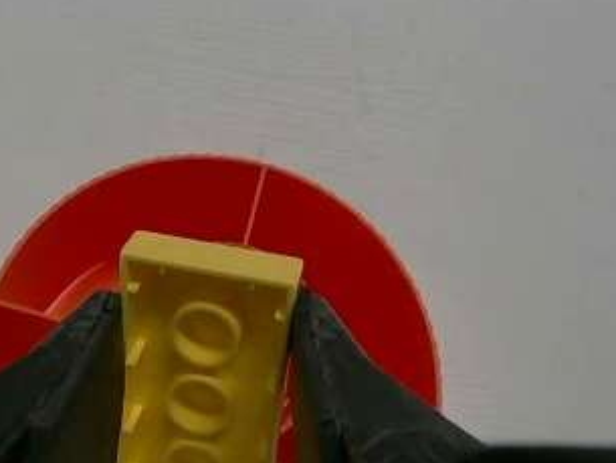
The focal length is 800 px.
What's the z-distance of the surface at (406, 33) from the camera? About 17.5 inches
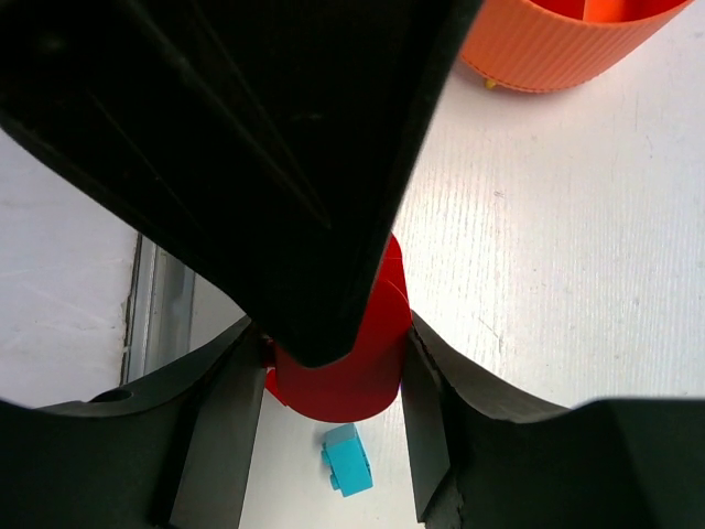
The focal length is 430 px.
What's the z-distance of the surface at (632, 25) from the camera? About 8.4 inches
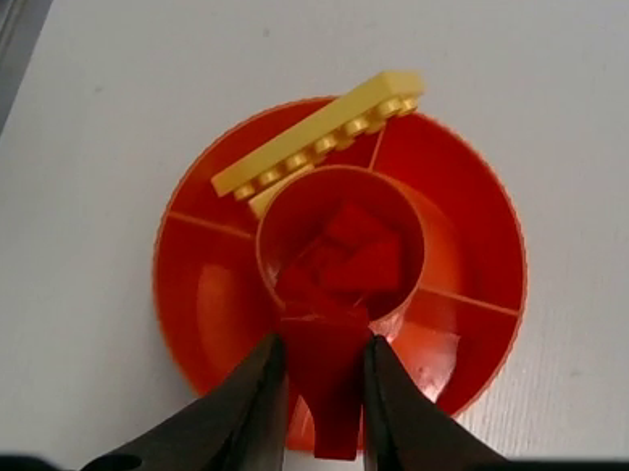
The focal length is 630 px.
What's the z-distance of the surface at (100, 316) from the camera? About 13.6 inches
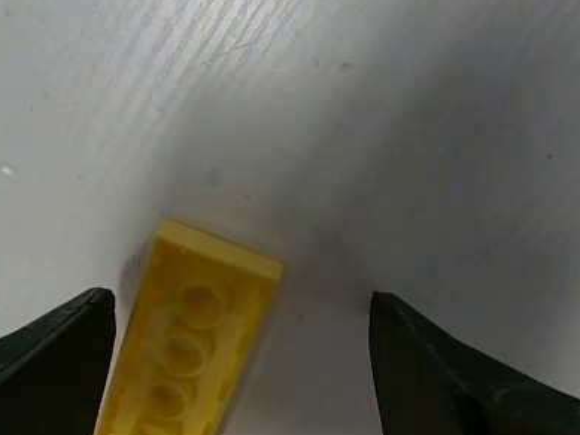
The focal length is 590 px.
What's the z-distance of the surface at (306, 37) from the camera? About 5.2 inches
